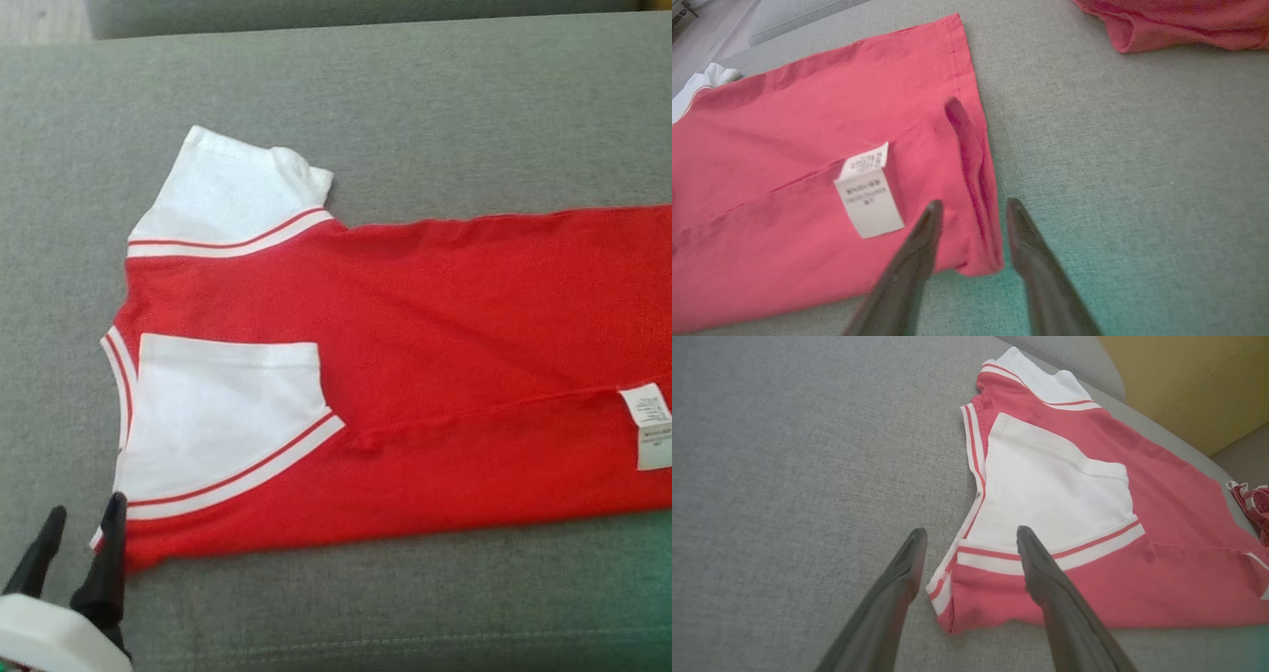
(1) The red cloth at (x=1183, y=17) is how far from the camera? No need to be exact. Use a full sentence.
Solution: From the viewpoint of this photo, the red cloth at (x=1183, y=17) is 0.15m away.
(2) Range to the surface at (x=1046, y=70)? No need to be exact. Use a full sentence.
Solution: The surface at (x=1046, y=70) appears at a camera distance of 0.18m.
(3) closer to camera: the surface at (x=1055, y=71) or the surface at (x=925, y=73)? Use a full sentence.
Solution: The surface at (x=1055, y=71) and the surface at (x=925, y=73) differ in depth, and the closer of them is the surface at (x=1055, y=71).
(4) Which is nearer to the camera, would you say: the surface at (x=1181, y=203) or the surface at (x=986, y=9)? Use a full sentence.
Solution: Of the surface at (x=1181, y=203) and the surface at (x=986, y=9), the shallower in depth is the surface at (x=1181, y=203).
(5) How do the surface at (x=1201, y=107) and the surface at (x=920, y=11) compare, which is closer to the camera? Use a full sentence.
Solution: Depth-wise, of the surface at (x=1201, y=107) and the surface at (x=920, y=11), the nearer is the surface at (x=1201, y=107).
